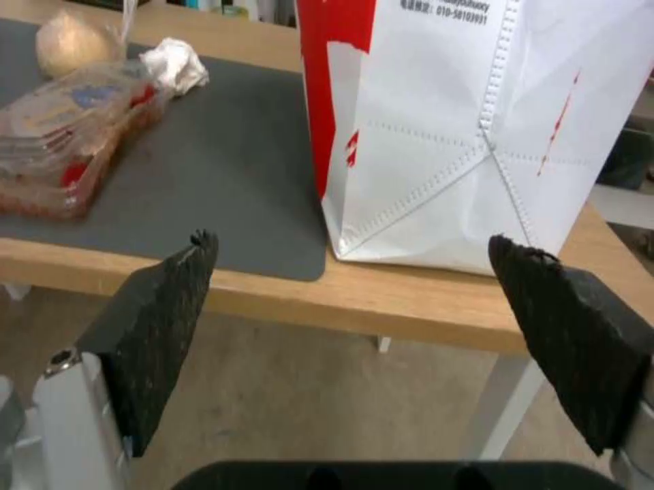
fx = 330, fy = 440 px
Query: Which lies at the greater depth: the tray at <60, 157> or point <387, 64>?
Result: The tray at <60, 157> is the more distant one.
